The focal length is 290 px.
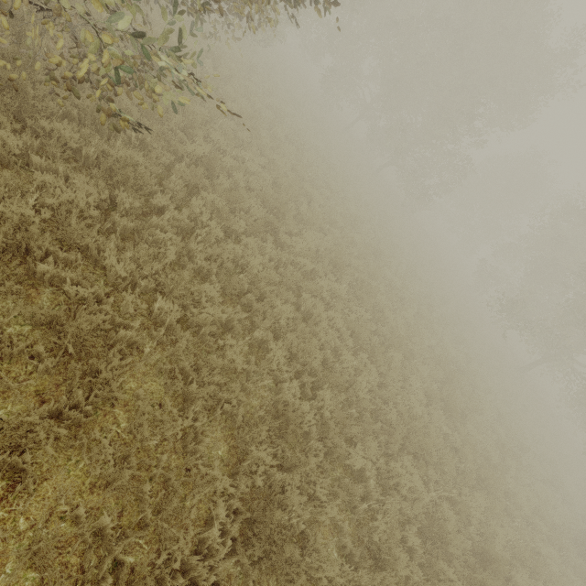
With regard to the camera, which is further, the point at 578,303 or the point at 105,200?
the point at 578,303

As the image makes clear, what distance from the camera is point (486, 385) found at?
14.3 metres

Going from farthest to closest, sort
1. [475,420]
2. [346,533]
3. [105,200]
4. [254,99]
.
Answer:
[254,99] → [475,420] → [105,200] → [346,533]

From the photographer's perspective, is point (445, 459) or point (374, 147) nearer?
point (445, 459)

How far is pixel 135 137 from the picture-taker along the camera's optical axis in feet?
20.6

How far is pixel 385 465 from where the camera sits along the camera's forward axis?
650cm

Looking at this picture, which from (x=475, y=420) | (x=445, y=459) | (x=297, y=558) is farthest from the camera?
(x=475, y=420)

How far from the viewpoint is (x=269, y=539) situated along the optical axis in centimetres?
358

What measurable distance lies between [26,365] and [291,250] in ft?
20.2

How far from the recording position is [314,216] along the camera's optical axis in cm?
988

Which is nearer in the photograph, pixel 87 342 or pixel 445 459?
pixel 87 342

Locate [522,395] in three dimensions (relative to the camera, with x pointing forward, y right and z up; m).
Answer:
(17.88, 13.99, -6.23)

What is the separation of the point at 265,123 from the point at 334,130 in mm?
13813

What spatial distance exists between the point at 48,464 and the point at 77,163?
4.87 m

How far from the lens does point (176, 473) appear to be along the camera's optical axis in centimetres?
368

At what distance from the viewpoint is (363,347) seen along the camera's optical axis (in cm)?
802

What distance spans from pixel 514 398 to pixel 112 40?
21.3m

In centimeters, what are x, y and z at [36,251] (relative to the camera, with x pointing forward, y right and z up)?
(362, -317, 51)

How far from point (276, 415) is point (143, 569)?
2420 mm

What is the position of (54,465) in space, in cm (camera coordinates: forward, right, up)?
(299, -243, -176)

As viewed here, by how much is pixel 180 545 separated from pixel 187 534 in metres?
0.12

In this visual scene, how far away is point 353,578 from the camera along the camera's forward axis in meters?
4.26

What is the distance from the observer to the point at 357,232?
14.1 meters
